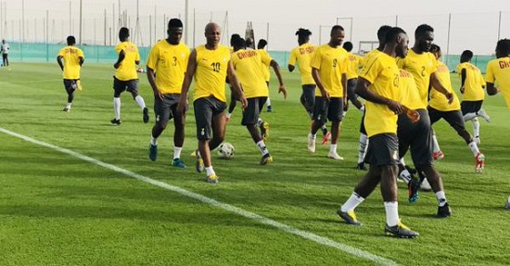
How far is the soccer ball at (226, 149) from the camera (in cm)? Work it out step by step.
Edges: (217, 150), (234, 150)
Real size ≈ 30.5 cm
Size in pixels = 234 - 217 = 17 px
Focal length ≈ 570 px
Depth = focal length * real size / size in pixels = 570 * 30.5 / 17 = 1022.6 cm
